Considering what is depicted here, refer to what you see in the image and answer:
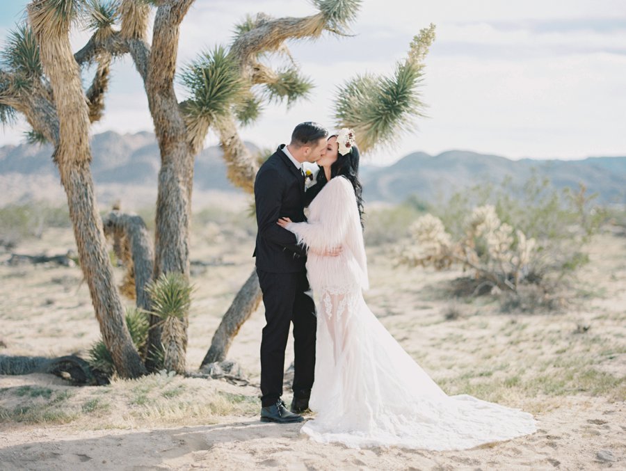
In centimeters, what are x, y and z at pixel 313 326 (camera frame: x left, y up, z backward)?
(0, -71, -470)

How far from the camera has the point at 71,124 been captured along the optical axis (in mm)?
5828

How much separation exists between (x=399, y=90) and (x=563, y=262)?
657 centimetres

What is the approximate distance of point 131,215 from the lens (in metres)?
7.66

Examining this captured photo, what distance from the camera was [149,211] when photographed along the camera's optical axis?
2977 cm

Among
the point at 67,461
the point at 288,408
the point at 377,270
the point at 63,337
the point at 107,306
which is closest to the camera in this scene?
the point at 67,461

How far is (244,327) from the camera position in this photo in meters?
10.9

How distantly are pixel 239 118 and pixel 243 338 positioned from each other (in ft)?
11.8

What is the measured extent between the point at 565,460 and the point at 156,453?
2575 mm

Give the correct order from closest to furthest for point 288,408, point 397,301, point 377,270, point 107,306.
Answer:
point 288,408, point 107,306, point 397,301, point 377,270

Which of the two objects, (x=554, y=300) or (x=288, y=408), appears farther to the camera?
(x=554, y=300)

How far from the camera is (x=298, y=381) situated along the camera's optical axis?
4.78 m

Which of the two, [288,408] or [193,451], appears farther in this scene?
[288,408]

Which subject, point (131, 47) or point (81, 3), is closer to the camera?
point (81, 3)

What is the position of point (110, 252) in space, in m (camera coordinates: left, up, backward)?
(2.47, -0.20, -7.32)

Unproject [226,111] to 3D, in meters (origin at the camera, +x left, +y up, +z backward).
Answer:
(0.94, 1.34, -6.51)

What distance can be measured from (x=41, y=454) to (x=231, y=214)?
102 feet

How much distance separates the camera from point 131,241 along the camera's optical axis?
24.8 feet

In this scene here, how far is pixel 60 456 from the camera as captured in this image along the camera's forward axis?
370 centimetres

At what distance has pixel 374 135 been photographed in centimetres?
727

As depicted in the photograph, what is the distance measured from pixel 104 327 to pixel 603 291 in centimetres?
982

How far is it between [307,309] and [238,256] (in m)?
17.2

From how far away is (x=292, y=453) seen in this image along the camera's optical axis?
3.69 m
